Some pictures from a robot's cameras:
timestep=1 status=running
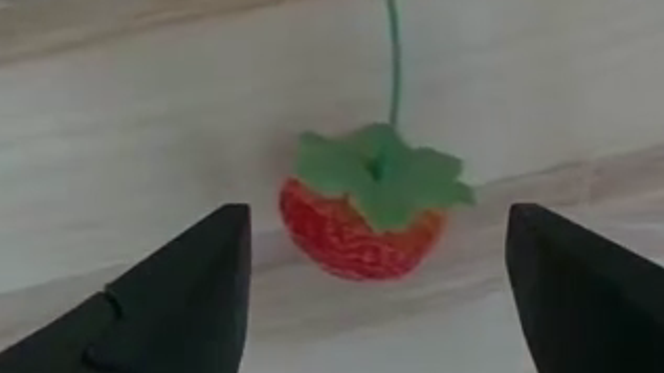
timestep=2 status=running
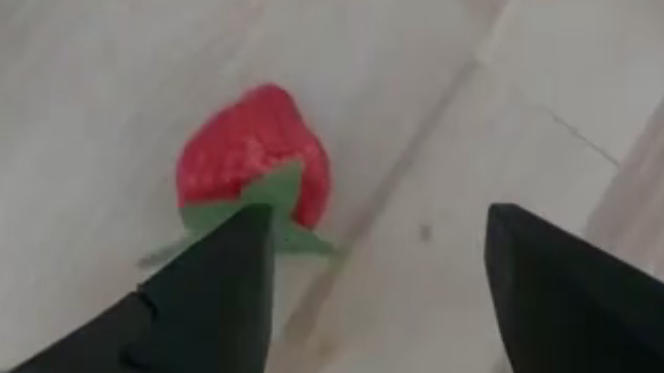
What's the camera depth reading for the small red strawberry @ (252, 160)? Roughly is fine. 130 mm
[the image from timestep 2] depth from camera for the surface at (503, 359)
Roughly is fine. 166 mm
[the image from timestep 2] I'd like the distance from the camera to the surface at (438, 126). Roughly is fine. 163 mm
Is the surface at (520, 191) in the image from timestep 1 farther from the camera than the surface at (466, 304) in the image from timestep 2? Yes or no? No
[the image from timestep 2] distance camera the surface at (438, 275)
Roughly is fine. 164 mm
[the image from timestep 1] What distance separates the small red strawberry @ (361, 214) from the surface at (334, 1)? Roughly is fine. 34 mm
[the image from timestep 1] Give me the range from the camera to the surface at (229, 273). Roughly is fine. 89 mm
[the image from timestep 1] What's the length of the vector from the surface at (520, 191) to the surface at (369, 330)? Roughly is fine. 37 mm
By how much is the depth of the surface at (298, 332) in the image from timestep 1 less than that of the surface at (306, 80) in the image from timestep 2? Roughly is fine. 33 mm
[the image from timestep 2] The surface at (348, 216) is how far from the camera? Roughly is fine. 161 mm
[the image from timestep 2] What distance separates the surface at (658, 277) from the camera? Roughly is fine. 171 mm
